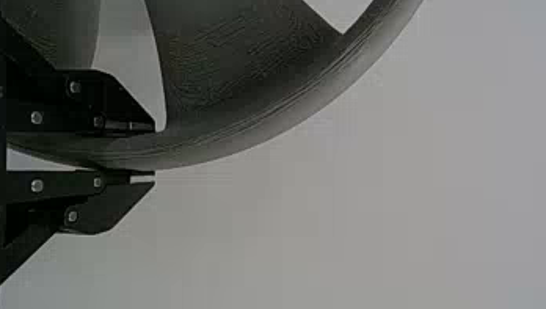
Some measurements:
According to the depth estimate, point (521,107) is 28.4cm from the camera.
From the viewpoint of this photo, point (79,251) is 29.4cm away.
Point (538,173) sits 28.1cm from the camera.
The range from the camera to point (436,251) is 28.1cm.
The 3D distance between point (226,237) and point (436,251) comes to 17.9cm.
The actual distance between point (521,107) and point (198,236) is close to 30.2cm.
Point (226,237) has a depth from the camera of 28.9cm.
